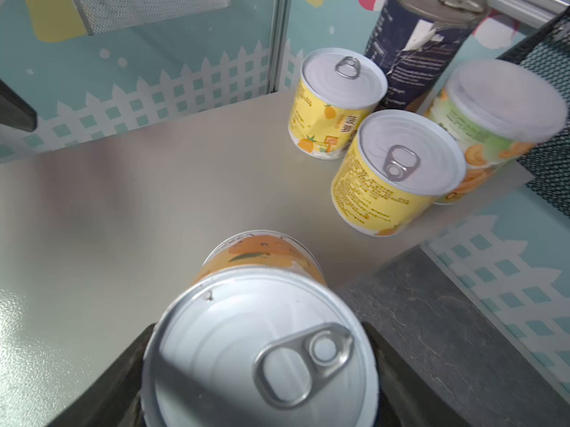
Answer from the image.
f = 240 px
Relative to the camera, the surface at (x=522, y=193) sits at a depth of 47 centimetres.
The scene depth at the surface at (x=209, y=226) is 19 centimetres.
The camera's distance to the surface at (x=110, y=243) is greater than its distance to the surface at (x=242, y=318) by 10 centimetres.
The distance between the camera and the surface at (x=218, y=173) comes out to 22 centimetres.
